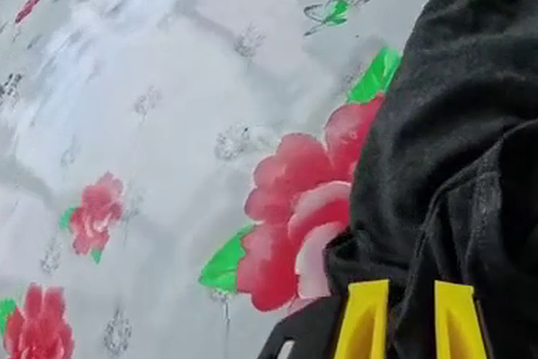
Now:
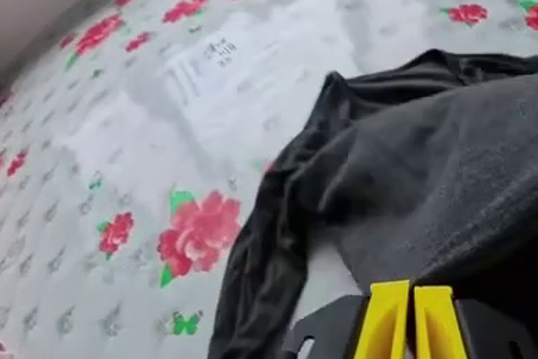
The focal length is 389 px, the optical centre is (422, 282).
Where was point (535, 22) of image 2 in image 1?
out of view
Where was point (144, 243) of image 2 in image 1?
out of view
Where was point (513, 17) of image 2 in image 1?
out of view
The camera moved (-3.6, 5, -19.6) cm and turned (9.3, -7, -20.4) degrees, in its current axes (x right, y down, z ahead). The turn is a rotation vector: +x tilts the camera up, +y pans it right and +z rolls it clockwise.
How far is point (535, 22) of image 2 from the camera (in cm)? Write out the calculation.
Match in image 1: out of view, so can't triangulate
Depth by eye ≈ 63.2 cm
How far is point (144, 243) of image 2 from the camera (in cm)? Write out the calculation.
Match in image 1: out of view, so can't triangulate
Depth by eye ≈ 51.3 cm
